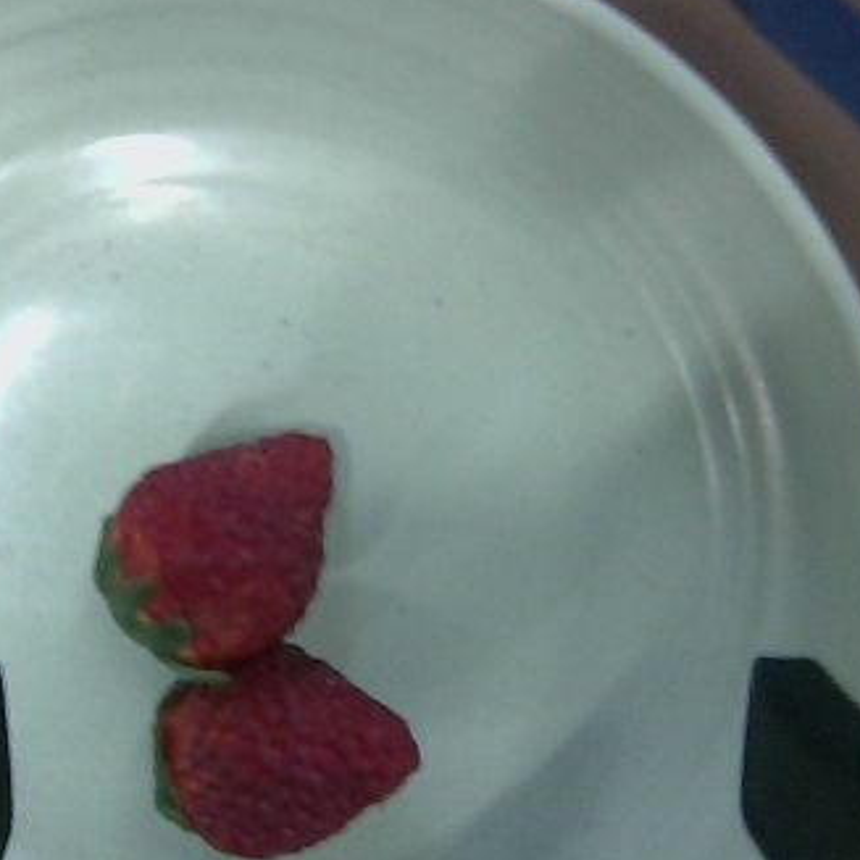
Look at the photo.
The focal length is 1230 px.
Align with the plate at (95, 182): left or right? -> left
Is the strawberry at (277, 750) to the gripper's left or to its right? -> left
What is the forward (approach-axis) distance from the jaw tips to the strawberry at (277, 750)? -> approximately 0.011 m
Robot, how far forward along the tool axis is the plate from your fingertips? -> approximately 0.028 m
